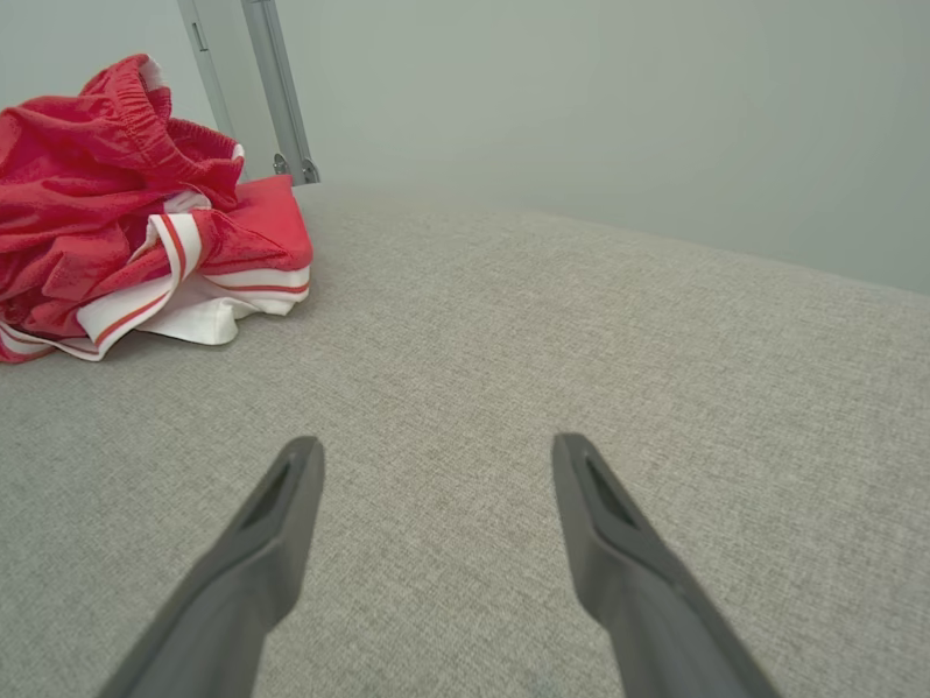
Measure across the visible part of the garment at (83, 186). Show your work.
Real span ≈ 13.2 cm
Edge pixels: (45, 96), (142, 327)
Span in the image = √((142 − 45)² + (327 − 96)²) = 251 px
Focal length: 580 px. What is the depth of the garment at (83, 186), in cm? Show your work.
Depth = focal length × real span / span in the image = 580 × 13.2 / 251 = 30.5 cm
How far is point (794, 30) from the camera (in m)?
0.491
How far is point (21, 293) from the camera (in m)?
0.301
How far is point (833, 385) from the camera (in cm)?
23.1
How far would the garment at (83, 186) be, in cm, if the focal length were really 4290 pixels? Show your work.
Depth = focal length × real span / span in the image = 4290 × 13.2 / 251 = 225.6 cm
